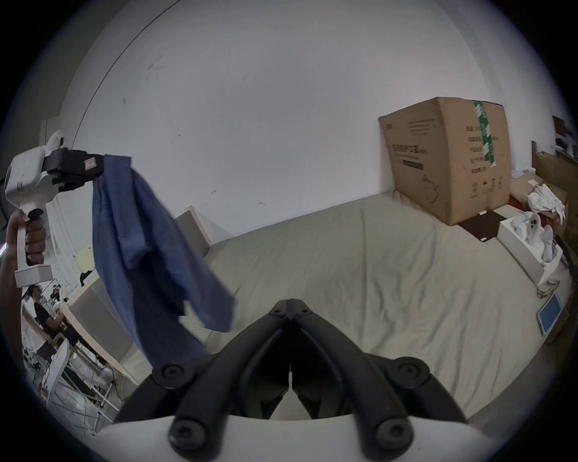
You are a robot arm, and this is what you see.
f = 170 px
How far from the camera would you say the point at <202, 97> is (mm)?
The point at <202, 97> sits about 877 mm away.
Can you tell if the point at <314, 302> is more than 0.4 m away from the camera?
Yes
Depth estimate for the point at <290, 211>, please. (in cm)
Around 119.8 cm.
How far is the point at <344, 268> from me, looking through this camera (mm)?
Looks like 557 mm.
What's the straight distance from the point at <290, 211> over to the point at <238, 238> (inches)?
Best guess: 17.1 in.
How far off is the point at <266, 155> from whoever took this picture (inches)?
It's 41.1 in away.
